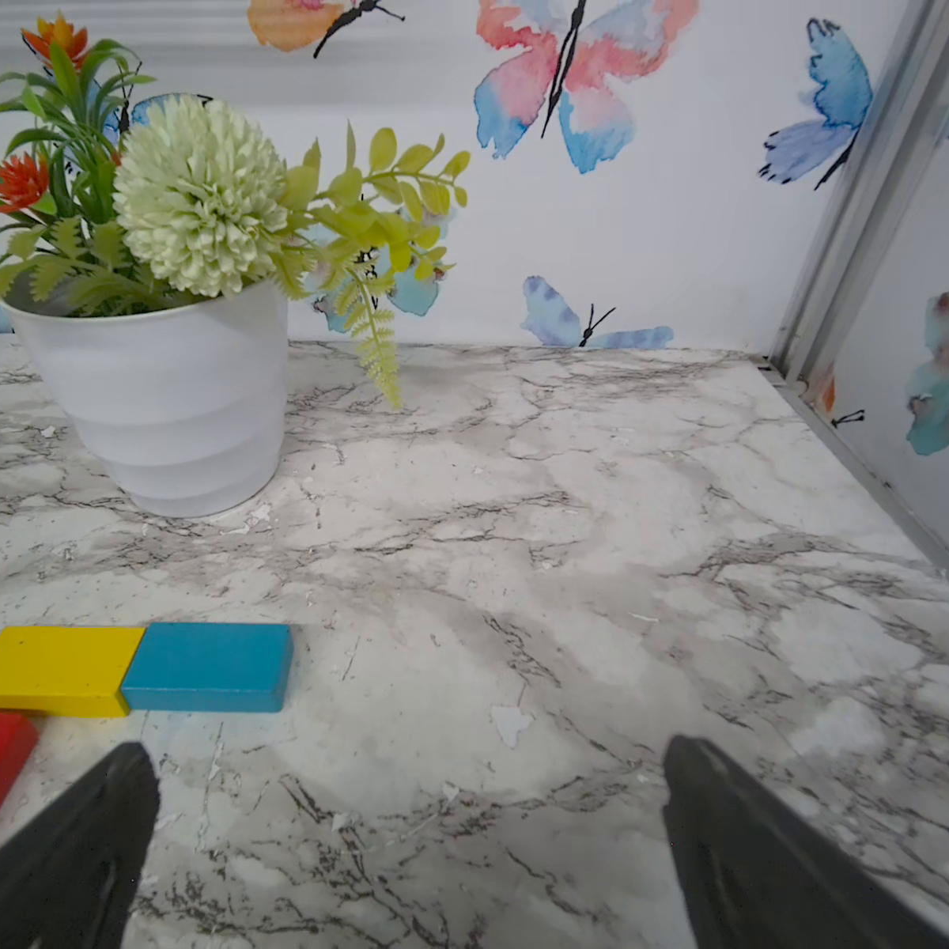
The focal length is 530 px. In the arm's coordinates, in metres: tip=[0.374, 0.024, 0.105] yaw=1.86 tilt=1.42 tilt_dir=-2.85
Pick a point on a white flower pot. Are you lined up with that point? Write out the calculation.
White flower pot: pixel (170, 387)
Where the gripper would land if lowered vertically: below the picture
Error right in the picture: about -0.101 m
Error up in the picture: about 0.158 m
Picture right, in the arm's axes = (cos(yaw), sin(yaw)) = (cos(1.86), sin(1.86)) = (-0.285, 0.958)
Picture up, in the arm's axes = (-sin(yaw), cos(yaw)) = (-0.958, -0.285)
Move = error right * picture right + error up * picture up = -0.101 * (-0.285, 0.958) + 0.158 * (-0.958, -0.285) = (-0.123, -0.142) m
Goal = tip + move = (0.374, 0.024) + (-0.123, -0.142) = (0.251, -0.118) m
Distance to move = sqrt((-0.123)^2 + (-0.142)^2) = 0.188 m
Lined up (within 0.02 m)? 0.188 >= 0.02, so no
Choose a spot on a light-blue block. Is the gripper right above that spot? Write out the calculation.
Light-blue block: pixel (202, 667)
Where the gripper would land if lowered vertically: below the picture
Error right in the picture: about -0.078 m
Error up in the picture: about 0.078 m
Picture right, in the arm's axes = (cos(yaw), sin(yaw)) = (cos(1.86), sin(1.86)) = (-0.285, 0.958)
Picture up, in the arm's axes = (-sin(yaw), cos(yaw)) = (-0.958, -0.285)
Move = error right * picture right + error up * picture up = -0.078 * (-0.285, 0.958) + 0.078 * (-0.958, -0.285) = (-0.052, -0.097) m
Goal = tip + move = (0.374, 0.024) + (-0.052, -0.097) = (0.322, -0.073) m
Distance to move = sqrt((-0.052)^2 + (-0.097)^2) = 0.110 m
Lined up (within 0.02 m)? 0.110 >= 0.02, so no
